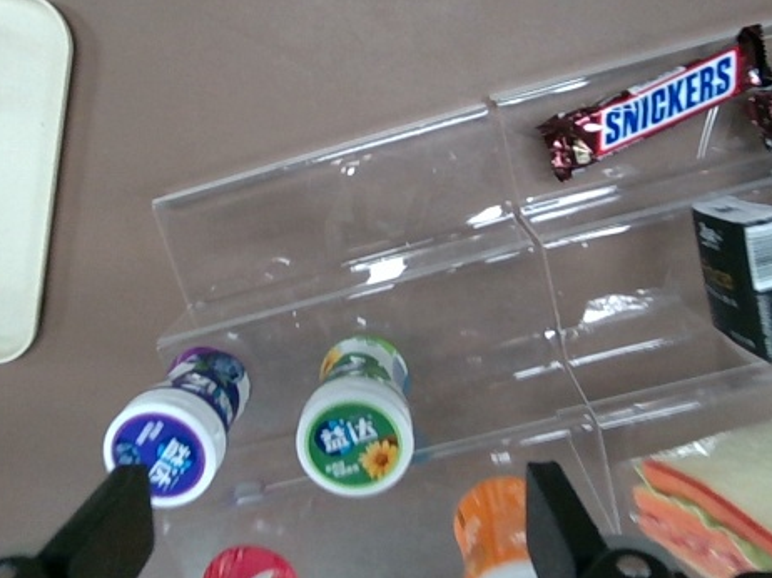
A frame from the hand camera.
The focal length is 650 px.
How far away along the pointing direction is the purple-lidded bottle at pixel (174,433) from the gripper fingertips? No need to be exact.

around 0.14 metres

How far should you strafe to line up with the purple-lidded bottle at pixel (174,433)? No need to be exact.

left by 0.09 metres

Please report the left/right offset of the orange-lidded bottle at pixel (498,555) from the gripper. No need to be exact.

right by 0.06 metres

fingertips to the orange-lidded bottle at pixel (498,555), forward component along the tool axis only? No need to be exact.

around 0.10 metres

What depth does the camera see the green gum at? No need to be exact.

around 0.30 metres

Is the arm lined up on the green gum, give or take 0.02 metres? (yes/no)

no

